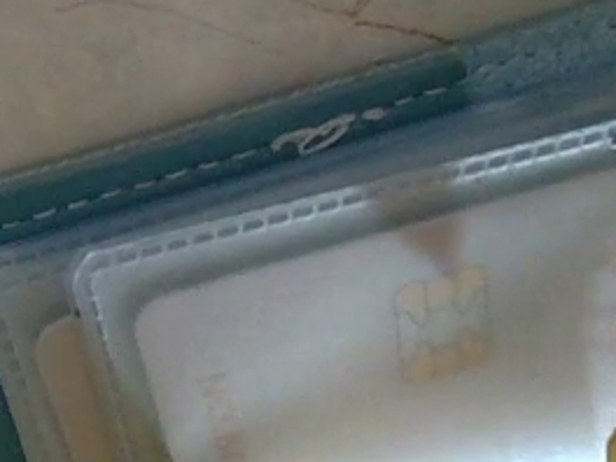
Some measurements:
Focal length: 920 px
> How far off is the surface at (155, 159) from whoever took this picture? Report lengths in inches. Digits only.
3.1
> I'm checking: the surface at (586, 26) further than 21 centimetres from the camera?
no
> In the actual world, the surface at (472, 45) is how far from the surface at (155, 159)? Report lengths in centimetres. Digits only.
3.1
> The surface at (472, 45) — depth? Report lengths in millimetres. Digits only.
86
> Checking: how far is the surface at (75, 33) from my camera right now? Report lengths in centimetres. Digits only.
7.3
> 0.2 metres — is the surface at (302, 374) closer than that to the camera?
yes
